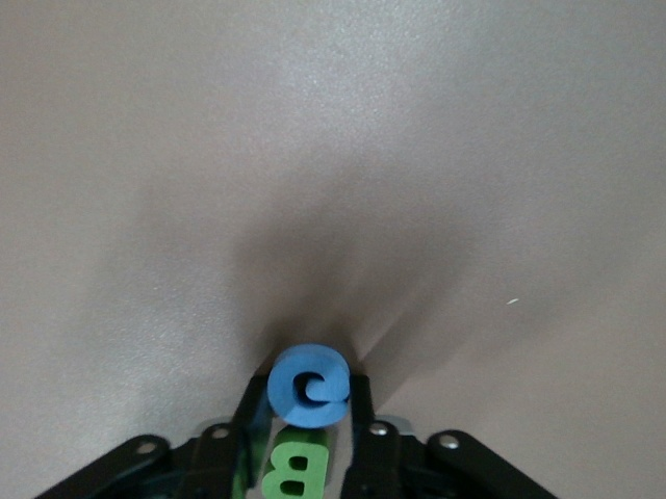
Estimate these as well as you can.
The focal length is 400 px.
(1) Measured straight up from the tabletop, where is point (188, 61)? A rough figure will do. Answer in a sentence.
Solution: It's 0.00 metres up.
